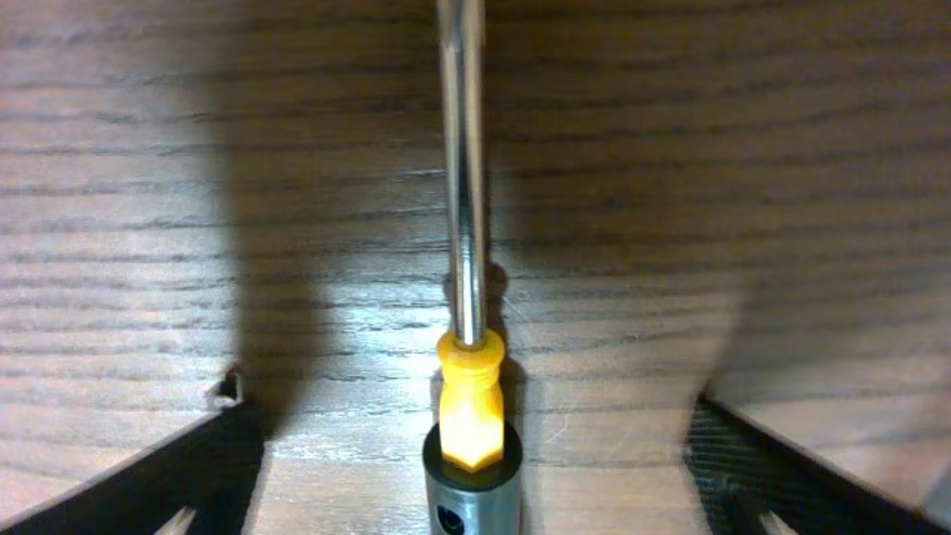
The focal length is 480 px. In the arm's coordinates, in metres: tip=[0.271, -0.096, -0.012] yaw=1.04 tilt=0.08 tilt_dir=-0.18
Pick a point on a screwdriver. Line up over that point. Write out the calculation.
Screwdriver: at (473, 445)
Going straight down, the gripper lands at: (469, 442)
Error right in the image: about 0.000 m
Error up in the image: about 0.013 m
Image right, in the arm's axes = (cos(yaw), sin(yaw)) = (cos(1.04), sin(1.04)) = (0.506, 0.862)
Image up, in the arm's axes = (-sin(yaw), cos(yaw)) = (-0.862, 0.506)
Move = error right * image right + error up * image up = 0.000 * (0.506, 0.862) + 0.013 * (-0.862, 0.506) = (-0.011, 0.007) m
Target = tip + move = (0.271, -0.096) + (-0.011, 0.007) = (0.260, -0.089) m
Distance to move = sqrt((-0.011)^2 + 0.007^2) = 0.013 m
Lined up to begin with (within 0.02 m)? 0.013 < 0.02, so yes
